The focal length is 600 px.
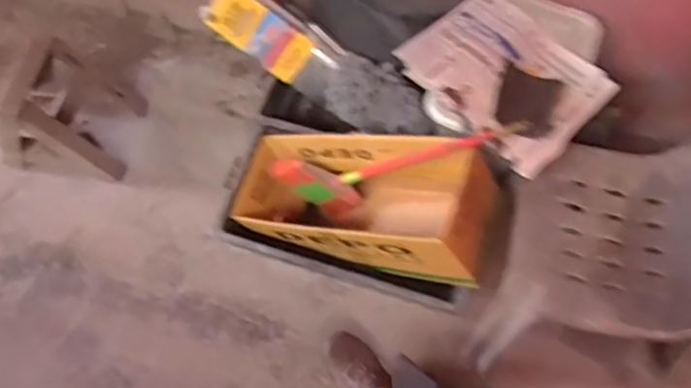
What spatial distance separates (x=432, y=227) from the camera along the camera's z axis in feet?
4.537

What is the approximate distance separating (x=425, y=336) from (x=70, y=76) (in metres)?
1.118

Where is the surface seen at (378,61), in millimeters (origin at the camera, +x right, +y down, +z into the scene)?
(74, -303, 1363)

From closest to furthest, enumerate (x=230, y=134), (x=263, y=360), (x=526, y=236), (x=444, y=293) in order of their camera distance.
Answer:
(x=526, y=236)
(x=444, y=293)
(x=263, y=360)
(x=230, y=134)

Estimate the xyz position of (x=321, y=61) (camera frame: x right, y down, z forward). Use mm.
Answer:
(-57, -318, 1433)

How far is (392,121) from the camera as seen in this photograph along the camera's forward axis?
4.554ft

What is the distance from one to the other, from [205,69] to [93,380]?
91.2 centimetres

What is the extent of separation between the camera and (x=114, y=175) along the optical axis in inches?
62.97

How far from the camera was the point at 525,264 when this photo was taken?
3.610 ft

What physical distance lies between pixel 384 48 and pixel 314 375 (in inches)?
30.42

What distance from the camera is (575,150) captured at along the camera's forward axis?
115.6 centimetres

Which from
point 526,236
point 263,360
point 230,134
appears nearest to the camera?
point 526,236

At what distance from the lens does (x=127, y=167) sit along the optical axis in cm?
161.8

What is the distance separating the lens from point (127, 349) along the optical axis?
4.525ft

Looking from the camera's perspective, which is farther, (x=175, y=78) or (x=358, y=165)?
(x=175, y=78)

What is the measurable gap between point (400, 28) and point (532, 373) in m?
0.835

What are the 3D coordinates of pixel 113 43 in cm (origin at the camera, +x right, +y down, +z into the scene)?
(-72.5, -47.1, 186.1)

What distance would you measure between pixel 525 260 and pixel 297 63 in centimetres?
72.0

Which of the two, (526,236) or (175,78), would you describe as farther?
(175,78)

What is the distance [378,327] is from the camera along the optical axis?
1.446 m

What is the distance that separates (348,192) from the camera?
1.384 meters

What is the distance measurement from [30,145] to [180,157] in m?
0.374

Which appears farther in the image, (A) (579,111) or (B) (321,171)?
(B) (321,171)
